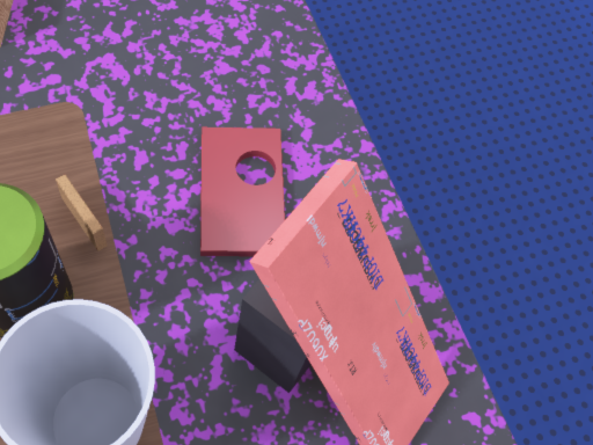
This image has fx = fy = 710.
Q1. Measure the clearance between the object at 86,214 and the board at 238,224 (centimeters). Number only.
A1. 7.2

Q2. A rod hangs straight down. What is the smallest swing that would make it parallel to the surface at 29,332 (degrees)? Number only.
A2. 7

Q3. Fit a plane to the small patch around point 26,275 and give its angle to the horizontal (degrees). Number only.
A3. 90

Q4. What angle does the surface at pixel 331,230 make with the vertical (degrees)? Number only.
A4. 35

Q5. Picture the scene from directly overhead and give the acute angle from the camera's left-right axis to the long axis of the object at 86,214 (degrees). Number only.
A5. 52

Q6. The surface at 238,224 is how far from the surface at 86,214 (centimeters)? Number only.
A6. 11.6

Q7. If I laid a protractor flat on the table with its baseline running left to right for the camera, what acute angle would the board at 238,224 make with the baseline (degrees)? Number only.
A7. 87

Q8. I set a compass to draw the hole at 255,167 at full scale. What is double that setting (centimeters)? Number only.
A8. 3.3

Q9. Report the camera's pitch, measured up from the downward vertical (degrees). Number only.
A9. 28

